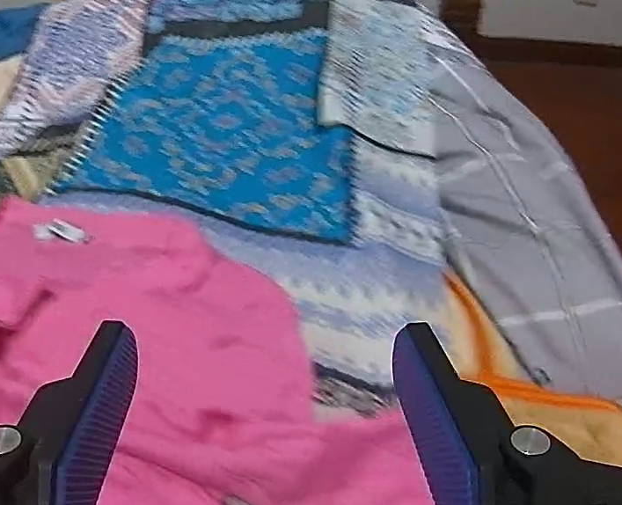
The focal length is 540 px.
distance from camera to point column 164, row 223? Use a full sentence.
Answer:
Relative to the camera, point column 164, row 223 sits at a depth of 0.377 m.
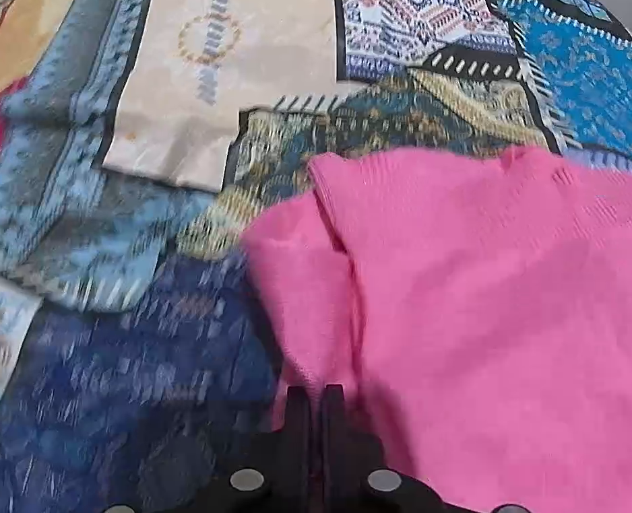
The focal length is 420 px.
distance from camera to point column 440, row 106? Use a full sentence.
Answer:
Relative to the camera, point column 440, row 106 sits at a depth of 0.272 m.
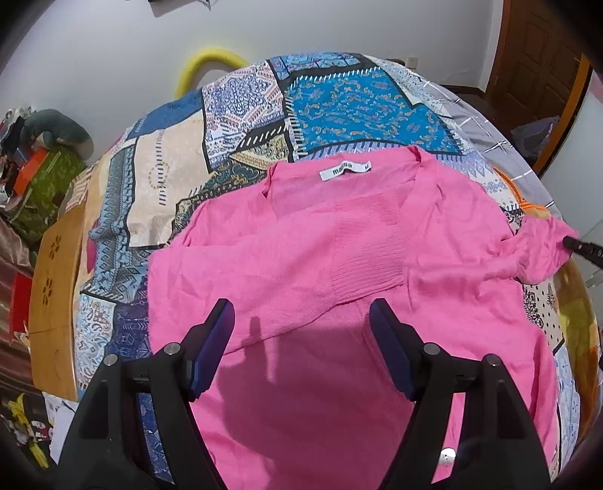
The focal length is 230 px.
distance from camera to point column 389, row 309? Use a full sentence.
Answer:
Relative to the camera, point column 389, row 309 sits at a depth of 0.100 m.
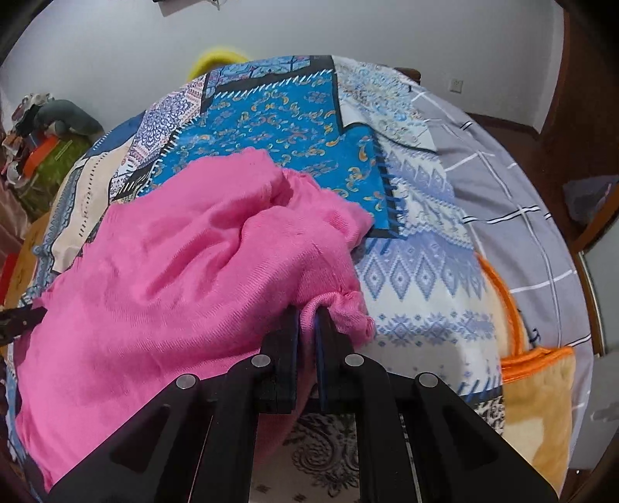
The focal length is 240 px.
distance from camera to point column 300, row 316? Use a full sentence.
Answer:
Relative to the camera, point column 300, row 316 sits at a depth of 0.111 m.
